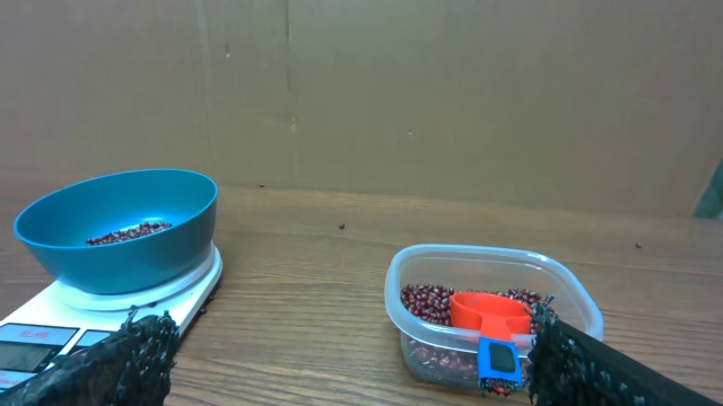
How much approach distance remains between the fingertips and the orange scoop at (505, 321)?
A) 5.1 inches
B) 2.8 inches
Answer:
A
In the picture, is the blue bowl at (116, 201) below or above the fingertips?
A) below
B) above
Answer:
B
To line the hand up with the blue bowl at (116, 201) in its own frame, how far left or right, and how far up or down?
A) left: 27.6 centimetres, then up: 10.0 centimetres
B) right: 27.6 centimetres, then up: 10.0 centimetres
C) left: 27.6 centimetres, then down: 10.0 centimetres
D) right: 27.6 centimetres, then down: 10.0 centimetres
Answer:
C
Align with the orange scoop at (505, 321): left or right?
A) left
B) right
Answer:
B
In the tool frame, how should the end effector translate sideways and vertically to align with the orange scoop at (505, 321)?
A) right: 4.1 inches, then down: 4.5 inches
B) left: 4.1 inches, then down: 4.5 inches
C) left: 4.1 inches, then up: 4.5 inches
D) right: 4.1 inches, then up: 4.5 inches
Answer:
A
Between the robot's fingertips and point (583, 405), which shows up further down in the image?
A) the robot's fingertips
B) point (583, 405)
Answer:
B
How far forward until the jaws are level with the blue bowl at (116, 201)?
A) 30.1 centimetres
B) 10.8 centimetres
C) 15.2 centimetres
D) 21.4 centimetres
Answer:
A
